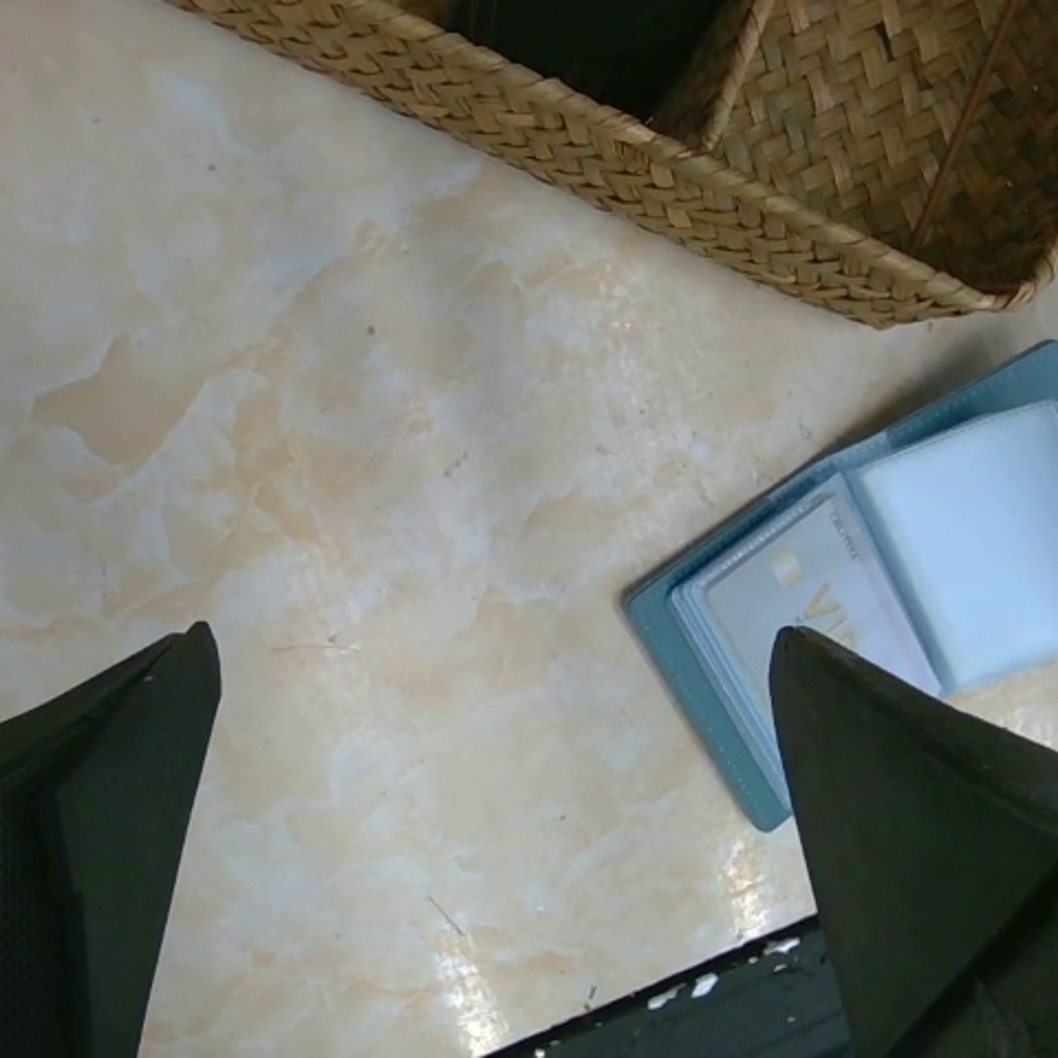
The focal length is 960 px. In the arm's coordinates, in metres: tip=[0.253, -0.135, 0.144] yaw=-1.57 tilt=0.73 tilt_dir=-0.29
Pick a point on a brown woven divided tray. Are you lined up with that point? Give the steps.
Brown woven divided tray: at (867, 153)
Where the gripper would land if lowered vertically: (375, 518)
Offset right in the picture ≈ 0.148 m
Offset up in the picture ≈ 0.107 m
Picture right, in the arm's axes = (cos(yaw), sin(yaw)) = (cos(-1.57), sin(-1.57)) = (0.001, -1.000)
Picture up, in the arm's axes = (-sin(yaw), cos(yaw)) = (1.000, 0.001)
Move = offset right × picture right + offset up × picture up = 0.148 × (0.001, -1.000) + 0.107 × (1.000, 0.001) = (0.107, -0.148) m
Goal = tip + move = (0.253, -0.135) + (0.107, -0.148) = (0.360, -0.283) m
Length of the move = √(0.107² + (-0.148)²) = 0.183 m
Lined up (within 0.02 m)? 0.183 ≥ 0.02, so no
